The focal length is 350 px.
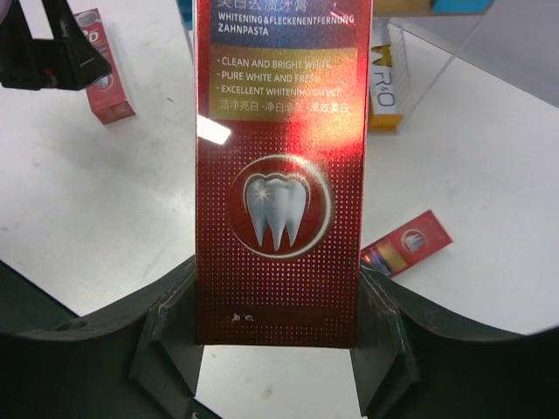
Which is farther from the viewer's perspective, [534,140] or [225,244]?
[534,140]

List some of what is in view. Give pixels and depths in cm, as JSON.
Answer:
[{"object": "spare red carton", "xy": [406, 243], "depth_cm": 47.6}, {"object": "held red carton", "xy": [279, 174], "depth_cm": 10.7}]

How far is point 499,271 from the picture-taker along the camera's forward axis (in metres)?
0.51

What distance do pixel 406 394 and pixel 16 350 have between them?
0.221 feet

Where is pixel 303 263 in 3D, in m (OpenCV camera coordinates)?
(0.008, 0.017, 0.109)

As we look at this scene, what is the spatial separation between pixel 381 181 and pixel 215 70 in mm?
475

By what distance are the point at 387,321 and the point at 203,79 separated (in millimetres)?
85

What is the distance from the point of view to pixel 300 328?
0.11m

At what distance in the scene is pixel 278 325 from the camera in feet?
0.36

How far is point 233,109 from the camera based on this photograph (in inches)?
4.13

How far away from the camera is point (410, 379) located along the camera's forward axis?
66 mm

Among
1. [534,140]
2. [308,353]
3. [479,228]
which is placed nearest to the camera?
[308,353]

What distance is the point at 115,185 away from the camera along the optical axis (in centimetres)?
52.9

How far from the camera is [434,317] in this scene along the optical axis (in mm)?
73

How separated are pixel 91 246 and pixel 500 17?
0.75m

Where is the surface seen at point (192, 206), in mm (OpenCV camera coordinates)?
(-129, -3, 523)

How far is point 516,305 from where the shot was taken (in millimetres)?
495

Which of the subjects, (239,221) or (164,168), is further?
(164,168)
